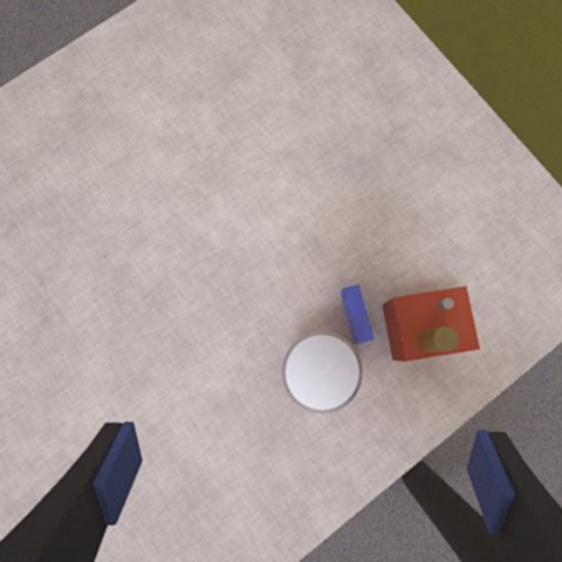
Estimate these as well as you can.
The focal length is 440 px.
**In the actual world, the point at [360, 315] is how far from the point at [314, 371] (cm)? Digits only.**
11

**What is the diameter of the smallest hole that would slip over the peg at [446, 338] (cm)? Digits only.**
2

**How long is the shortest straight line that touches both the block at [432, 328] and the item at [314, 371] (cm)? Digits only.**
5

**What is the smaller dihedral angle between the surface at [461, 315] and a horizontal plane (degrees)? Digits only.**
0

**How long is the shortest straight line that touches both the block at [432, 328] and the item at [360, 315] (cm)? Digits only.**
2

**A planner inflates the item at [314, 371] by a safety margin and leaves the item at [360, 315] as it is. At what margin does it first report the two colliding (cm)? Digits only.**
1

